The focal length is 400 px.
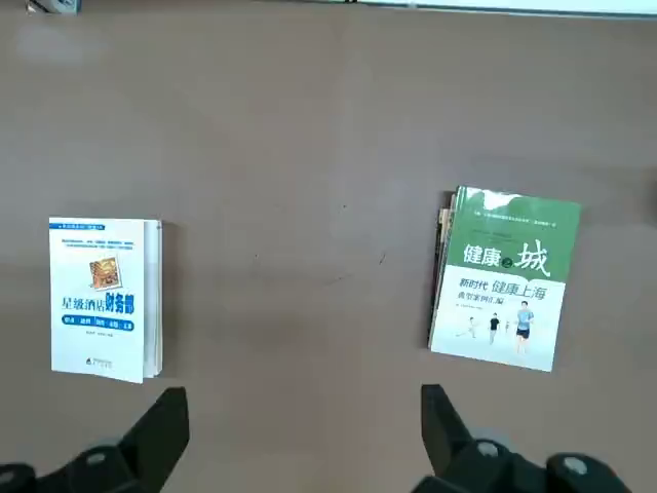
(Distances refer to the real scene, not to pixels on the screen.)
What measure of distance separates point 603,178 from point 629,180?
3.9 centimetres

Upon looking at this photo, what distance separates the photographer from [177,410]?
0.129 metres

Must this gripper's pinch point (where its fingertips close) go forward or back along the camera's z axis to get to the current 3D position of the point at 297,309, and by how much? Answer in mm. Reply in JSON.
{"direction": "forward", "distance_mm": 457}

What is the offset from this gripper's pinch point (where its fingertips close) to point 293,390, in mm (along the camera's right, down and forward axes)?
(-49, 168, 463)

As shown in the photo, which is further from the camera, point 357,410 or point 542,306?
point 357,410

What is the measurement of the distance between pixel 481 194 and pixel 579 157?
0.170m

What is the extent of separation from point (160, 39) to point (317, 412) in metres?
0.623

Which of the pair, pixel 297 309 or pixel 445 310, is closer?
pixel 445 310

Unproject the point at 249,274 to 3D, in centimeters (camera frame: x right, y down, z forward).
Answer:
(-12.3, 4.1, 61.3)

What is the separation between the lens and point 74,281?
585mm

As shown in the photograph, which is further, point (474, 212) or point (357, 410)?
point (357, 410)

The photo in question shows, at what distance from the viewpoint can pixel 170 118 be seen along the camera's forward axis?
1.989 feet

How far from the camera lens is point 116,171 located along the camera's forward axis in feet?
2.010

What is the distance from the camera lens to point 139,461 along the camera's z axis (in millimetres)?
105

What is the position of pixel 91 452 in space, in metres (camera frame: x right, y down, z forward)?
(-0.058, 0.050, 0.096)

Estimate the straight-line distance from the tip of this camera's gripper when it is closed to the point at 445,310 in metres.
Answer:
0.448

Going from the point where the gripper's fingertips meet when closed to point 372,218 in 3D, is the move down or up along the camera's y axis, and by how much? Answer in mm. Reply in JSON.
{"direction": "up", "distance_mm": 100}

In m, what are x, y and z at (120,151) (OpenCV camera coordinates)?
(-0.324, -0.150, 0.611)

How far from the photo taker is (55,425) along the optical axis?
63.4 centimetres

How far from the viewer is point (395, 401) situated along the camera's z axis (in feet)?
2.012

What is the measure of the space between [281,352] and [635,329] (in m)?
0.538

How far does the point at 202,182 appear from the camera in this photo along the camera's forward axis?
609mm

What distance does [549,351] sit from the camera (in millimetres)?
564

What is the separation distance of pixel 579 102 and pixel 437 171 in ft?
0.757

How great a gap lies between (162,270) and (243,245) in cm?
13.4
